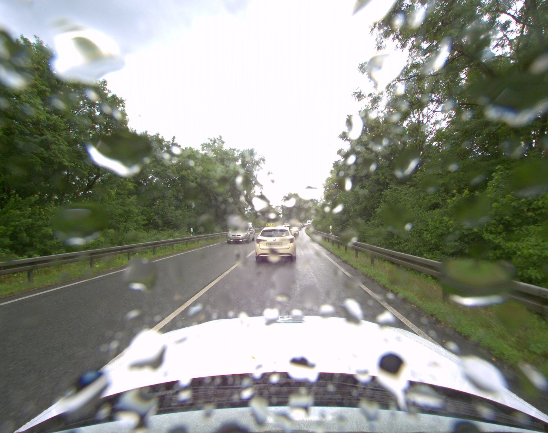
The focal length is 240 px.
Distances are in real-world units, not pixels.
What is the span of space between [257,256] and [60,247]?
830 cm

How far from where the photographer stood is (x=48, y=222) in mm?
10203

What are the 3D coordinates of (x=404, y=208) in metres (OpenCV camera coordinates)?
(5.54, -0.31, 10.19)

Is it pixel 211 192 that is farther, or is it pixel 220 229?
pixel 220 229

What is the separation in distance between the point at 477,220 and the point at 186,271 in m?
8.56

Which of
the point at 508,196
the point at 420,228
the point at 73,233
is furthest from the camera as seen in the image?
the point at 73,233

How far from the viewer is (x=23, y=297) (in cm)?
563

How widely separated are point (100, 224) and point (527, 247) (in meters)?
17.2

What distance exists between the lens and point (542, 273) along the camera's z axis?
3992mm

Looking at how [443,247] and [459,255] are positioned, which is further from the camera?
[443,247]

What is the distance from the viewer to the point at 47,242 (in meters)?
10.1

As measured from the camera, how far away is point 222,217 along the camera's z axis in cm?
3628

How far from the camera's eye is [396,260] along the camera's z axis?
6176 millimetres

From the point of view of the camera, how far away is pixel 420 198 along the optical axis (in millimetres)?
9530

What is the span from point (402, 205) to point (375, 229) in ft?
6.90

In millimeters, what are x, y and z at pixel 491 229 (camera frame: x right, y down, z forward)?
(5076, 306, 5539)

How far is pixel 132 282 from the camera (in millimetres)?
6895

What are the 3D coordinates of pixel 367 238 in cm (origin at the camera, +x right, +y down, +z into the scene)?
(511, 120, 1312)

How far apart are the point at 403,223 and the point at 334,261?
3282 millimetres

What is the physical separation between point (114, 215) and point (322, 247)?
13.2 m

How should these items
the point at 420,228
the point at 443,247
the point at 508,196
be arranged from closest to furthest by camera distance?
1. the point at 508,196
2. the point at 443,247
3. the point at 420,228

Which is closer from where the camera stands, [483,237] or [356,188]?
[483,237]

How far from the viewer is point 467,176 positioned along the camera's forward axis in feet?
31.8
